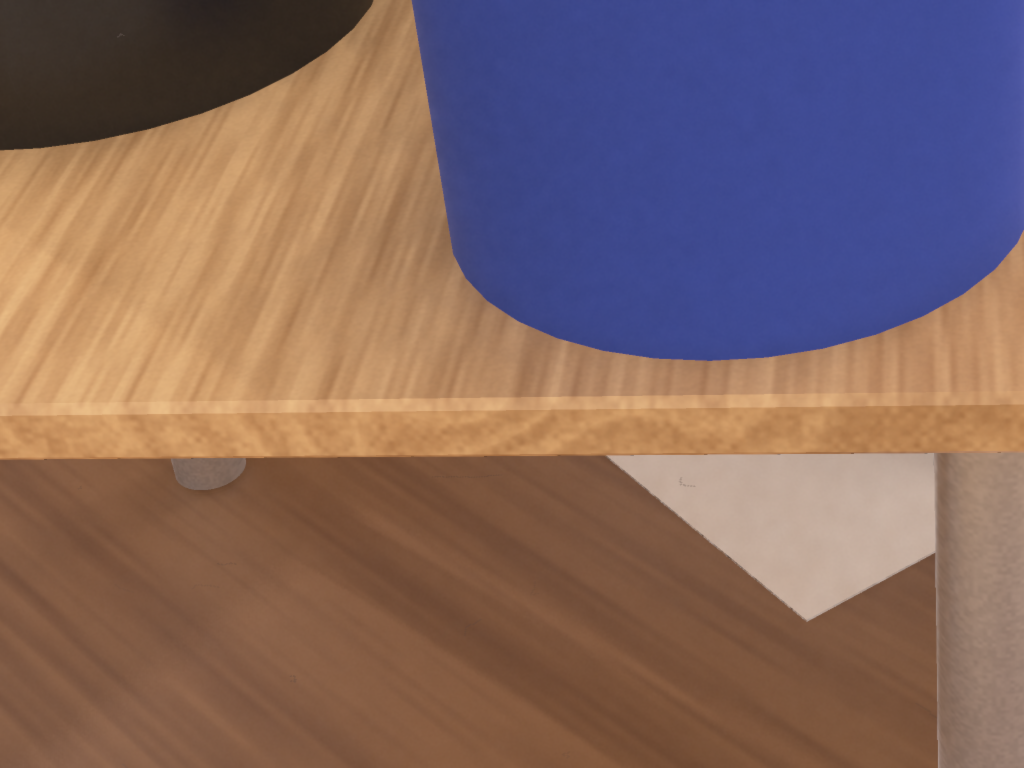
1. camera to the spot at pixel <446, 486> distance pls
1) 1588 mm
2) 1041 mm
3) 682 mm
4) 447 mm
4)
2. dist the spot at pixel <232, 570> to the spot at pixel <446, 486>?
1) 221 mm
2) 49 mm
3) 471 mm
4) 104 mm
2)
3. What depth would a depth sensor at the camera report for the spot at pixel <267, 534>?
1) 441 mm
2) 300 mm
1)
